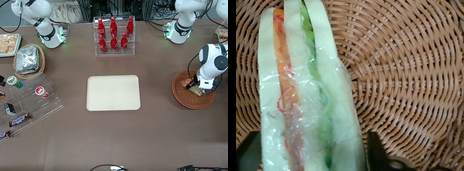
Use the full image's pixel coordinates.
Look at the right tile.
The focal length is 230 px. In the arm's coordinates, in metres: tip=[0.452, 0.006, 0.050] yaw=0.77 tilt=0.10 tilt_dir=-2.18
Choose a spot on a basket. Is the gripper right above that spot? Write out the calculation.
Basket: at (407, 40)
Where the gripper would land: (322, 118)
Offset right in the picture ≈ 0.070 m
Offset up in the picture ≈ 0.068 m
Picture right, in the arm's axes = (cos(yaw), sin(yaw)) = (cos(0.77), sin(0.77)) = (0.718, 0.696)
Picture up, in the arm's axes = (-sin(yaw), cos(yaw)) = (-0.696, 0.718)
Move = offset right × picture right + offset up × picture up = 0.070 × (0.718, 0.696) + 0.068 × (-0.696, 0.718) = (0.003, 0.098) m
Target = tip + move = (0.452, 0.006) + (0.003, 0.098) = (0.455, 0.104) m
Distance to move = √(0.003² + 0.098²) = 0.098 m
Lined up (within 0.02 m)? 0.098 ≥ 0.02, so no
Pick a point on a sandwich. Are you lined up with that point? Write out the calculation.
Sandwich: at (304, 115)
Where the gripper would land: (322, 118)
Offset right in the picture ≈ 0.002 m
Offset up in the picture ≈ 0.035 m
Picture right, in the arm's axes = (cos(yaw), sin(yaw)) = (cos(0.77), sin(0.77)) = (0.718, 0.696)
Picture up, in the arm's axes = (-sin(yaw), cos(yaw)) = (-0.696, 0.718)
Move = offset right × picture right + offset up × picture up = 0.002 × (0.718, 0.696) + 0.035 × (-0.696, 0.718) = (-0.023, 0.027) m
Target = tip + move = (0.452, 0.006) + (-0.023, 0.027) = (0.429, 0.033) m
Distance to move = √((-0.023)² + 0.027²) = 0.035 m
Lined up (within 0.02 m)? 0.035 ≥ 0.02, so no
